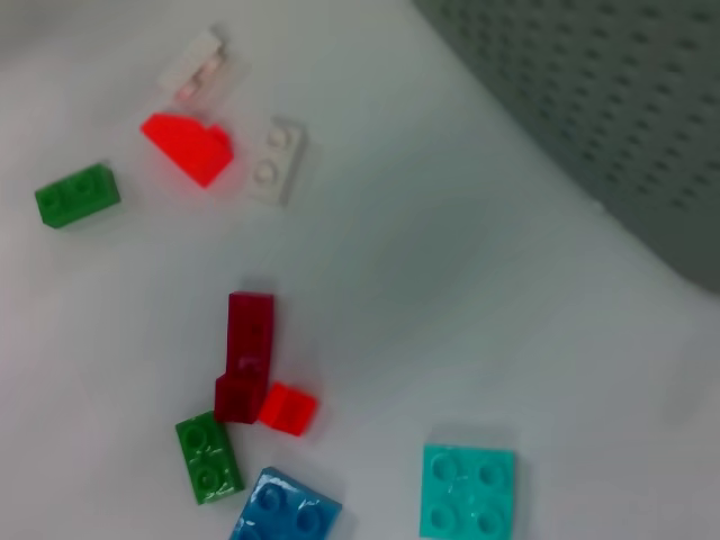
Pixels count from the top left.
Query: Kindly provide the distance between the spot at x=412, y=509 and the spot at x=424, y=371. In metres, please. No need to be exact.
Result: 0.05
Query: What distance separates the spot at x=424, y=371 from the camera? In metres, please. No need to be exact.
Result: 0.26
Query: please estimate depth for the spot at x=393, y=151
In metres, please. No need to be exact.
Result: 0.28
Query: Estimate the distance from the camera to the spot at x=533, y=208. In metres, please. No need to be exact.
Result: 0.26
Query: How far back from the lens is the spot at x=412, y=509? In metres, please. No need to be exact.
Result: 0.25
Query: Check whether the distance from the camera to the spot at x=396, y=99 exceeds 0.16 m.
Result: yes
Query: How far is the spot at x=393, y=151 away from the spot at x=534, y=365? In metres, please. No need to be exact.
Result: 0.10
